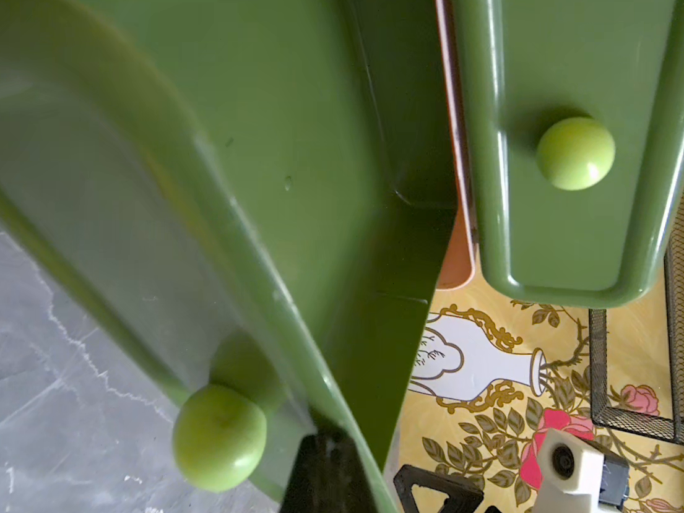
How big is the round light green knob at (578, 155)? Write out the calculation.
Real size ≈ 2.4 cm
Edges: (550, 127), (601, 178)
Apparent size = √((601 - 550)² + (178 - 127)²) = 72 px
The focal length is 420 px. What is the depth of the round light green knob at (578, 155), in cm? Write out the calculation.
Depth = focal length · real size / apparent size = 420 · 2.4 / 72 = 14.0 cm
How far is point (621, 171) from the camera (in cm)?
15.0
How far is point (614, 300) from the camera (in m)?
0.181
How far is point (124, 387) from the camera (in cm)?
19.9
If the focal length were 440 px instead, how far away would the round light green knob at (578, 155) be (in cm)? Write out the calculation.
Depth = focal length · real size / apparent size = 440 · 2.4 / 72 = 14.7 cm
